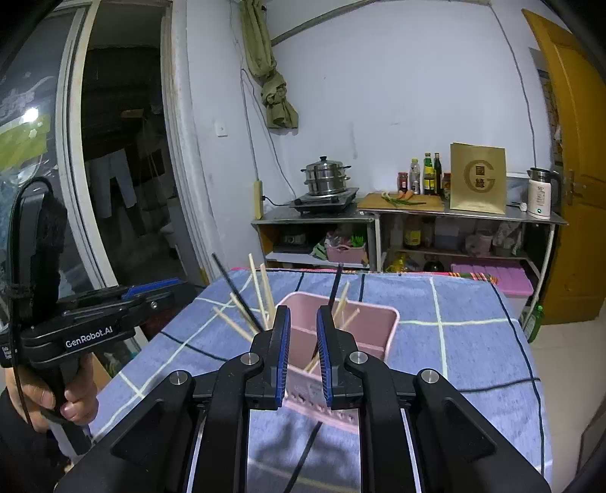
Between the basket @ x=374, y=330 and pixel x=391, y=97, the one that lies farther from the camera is pixel x=391, y=97.
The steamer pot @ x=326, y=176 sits 1.27 metres from the camera.
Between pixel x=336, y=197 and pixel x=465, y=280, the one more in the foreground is pixel x=465, y=280.
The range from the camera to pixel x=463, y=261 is 1.19 metres.
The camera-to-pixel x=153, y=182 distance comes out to 2.57 metres.
